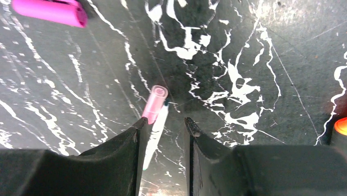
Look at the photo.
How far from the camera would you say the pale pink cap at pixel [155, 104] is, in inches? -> about 6in
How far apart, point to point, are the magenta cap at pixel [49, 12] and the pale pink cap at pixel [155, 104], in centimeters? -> about 9cm
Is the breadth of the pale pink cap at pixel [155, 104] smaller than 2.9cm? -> yep
